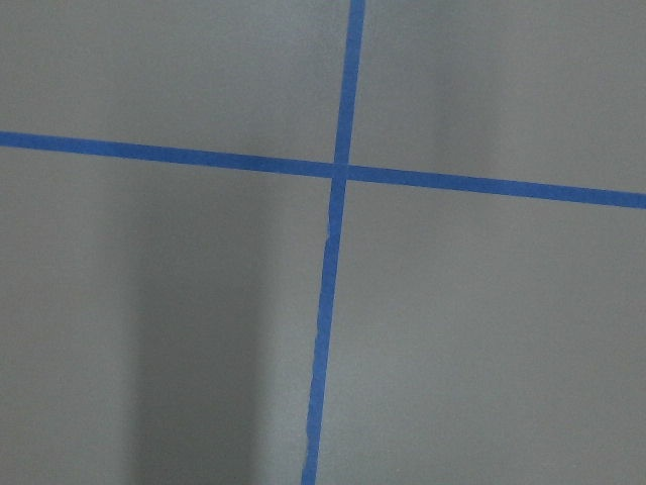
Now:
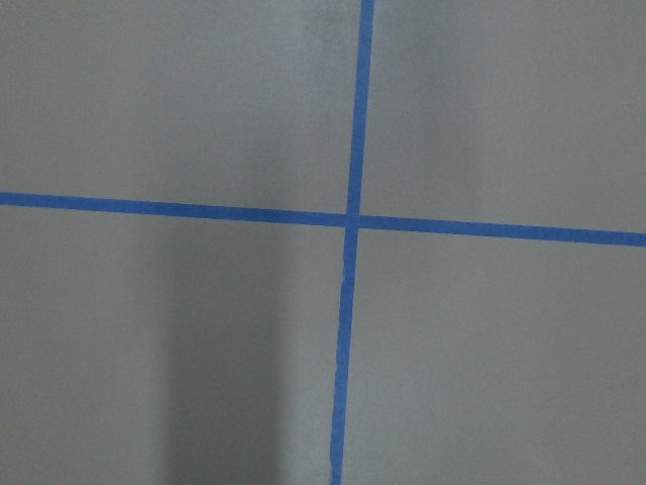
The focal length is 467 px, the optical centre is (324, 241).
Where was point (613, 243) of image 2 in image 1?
[631, 205]
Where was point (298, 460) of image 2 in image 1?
[271, 431]
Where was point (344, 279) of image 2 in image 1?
[329, 236]
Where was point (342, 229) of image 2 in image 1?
[328, 180]
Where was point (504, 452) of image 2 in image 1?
[496, 429]
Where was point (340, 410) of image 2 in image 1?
[319, 380]
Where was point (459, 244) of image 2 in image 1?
[459, 201]
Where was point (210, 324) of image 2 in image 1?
[178, 282]
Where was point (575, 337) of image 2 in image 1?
[582, 309]
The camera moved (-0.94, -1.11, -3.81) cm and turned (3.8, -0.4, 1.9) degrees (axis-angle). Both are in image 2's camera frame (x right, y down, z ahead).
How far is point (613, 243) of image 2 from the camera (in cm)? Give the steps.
Match in image 1: (631, 205)
Lens distortion: small
Corrected for the turn = (631, 205) rotated by (-3.8, 0.4, -1.9) degrees = (634, 226)
Disparity in x = 634 − 613 = 21 px
Pixels from centre = 634 − 324 = 310 px
Depth = (focal length × move right − pixels from centre × move ahead) ÷ disparity = (467 × (-0.94) − 310 × (-3.81)) ÷ 21 = (-438.98 − (-1181.1)) ÷ 21 = 742.12 ÷ 21 = 35.3 cm
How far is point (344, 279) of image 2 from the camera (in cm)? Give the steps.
Match in image 1: (329, 236)
Lens distortion: small
Corrected for the turn = (329, 236) rotated by (-3.8, 0.4, -1.9) degrees = (333, 267)
Disparity in y = 267 − 279 = -12 px
Pixels from centre = 267 − 241 = 26 px
Depth = (focal length × move down − pixels from centre × move ahead) ÷ disparity = (467 × (-1.11) − 26 × (-3.81)) ÷ (-12) = (-518.37 − (-99.06)) ÷ (-12) = -419.31 ÷ (-12) = 34.9 cm
